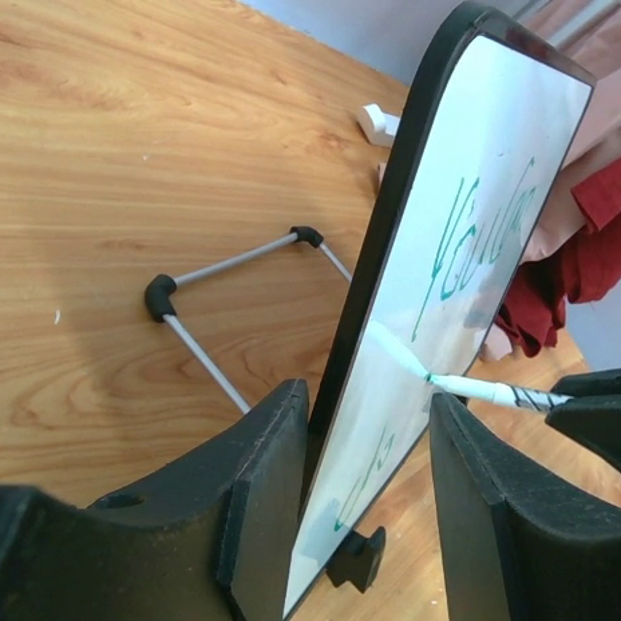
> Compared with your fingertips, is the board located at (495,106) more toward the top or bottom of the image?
Top
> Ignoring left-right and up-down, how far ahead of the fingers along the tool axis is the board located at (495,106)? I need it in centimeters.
About 5.9 centimeters
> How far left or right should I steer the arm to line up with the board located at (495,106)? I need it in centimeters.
3.2 centimeters right
